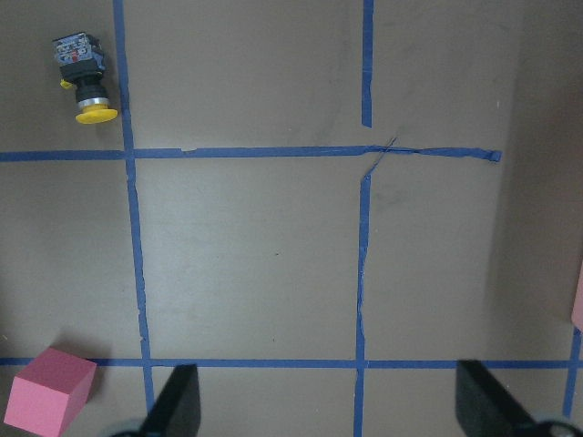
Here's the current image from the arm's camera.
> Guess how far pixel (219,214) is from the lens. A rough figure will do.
About 443 mm.
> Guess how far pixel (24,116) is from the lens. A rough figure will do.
About 433 mm.
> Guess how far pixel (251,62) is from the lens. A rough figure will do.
About 413 mm.
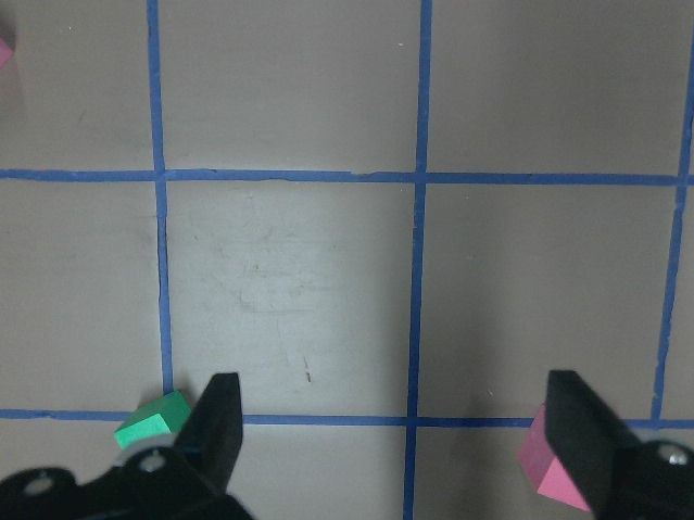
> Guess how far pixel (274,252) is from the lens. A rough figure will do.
About 476 mm.
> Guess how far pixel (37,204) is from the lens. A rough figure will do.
About 475 mm.
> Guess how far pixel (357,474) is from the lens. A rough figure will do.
About 509 mm.
